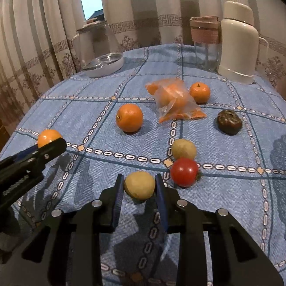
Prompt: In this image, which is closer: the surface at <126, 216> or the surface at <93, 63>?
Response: the surface at <126, 216>

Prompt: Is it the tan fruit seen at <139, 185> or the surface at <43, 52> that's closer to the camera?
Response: the tan fruit seen at <139, 185>

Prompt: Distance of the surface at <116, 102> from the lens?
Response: 10.1 inches

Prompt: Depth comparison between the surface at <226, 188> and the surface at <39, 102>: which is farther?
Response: the surface at <39, 102>

